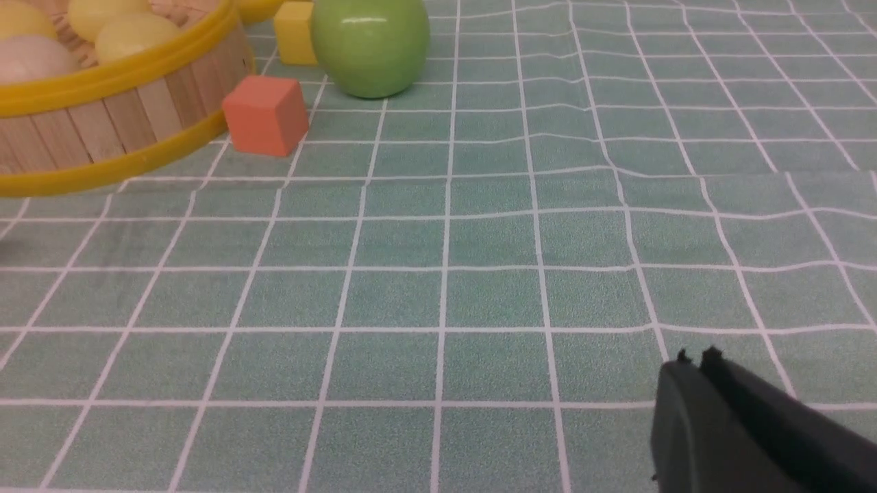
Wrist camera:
[INFO] the orange cube breadth (inches): 2
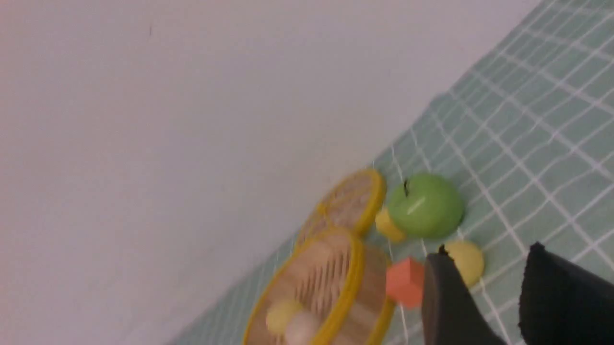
[INFO] the green apple breadth (inches): 3
